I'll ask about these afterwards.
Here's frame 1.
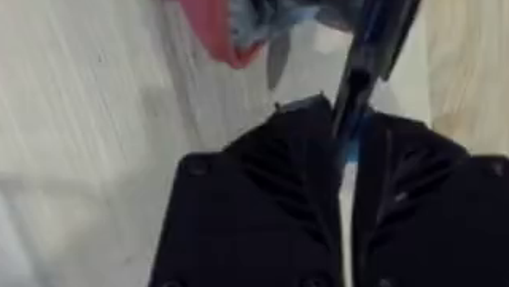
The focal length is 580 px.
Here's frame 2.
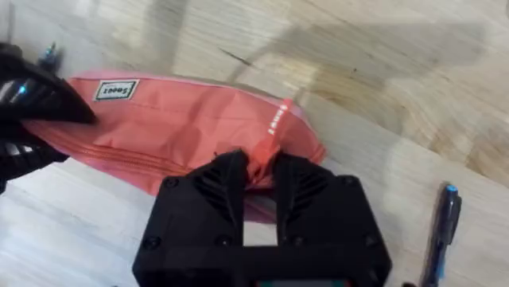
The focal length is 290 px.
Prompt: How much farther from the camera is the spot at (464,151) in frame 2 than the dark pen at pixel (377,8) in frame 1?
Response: 71 millimeters

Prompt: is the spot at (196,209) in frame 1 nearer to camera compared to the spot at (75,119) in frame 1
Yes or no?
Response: yes

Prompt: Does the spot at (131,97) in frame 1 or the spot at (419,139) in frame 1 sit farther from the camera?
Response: the spot at (131,97) in frame 1

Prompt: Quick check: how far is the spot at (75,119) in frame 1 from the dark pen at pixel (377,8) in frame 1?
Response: roughly 174 millimeters

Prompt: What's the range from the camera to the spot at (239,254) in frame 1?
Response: roughly 127 millimeters

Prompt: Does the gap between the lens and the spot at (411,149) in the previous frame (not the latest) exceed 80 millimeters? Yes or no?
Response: yes

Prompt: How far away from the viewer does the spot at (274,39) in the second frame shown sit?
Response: roughly 246 millimeters

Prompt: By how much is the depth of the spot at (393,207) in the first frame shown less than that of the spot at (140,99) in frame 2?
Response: 99 millimeters

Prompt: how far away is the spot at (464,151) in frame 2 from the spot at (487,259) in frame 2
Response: roughly 108 millimeters

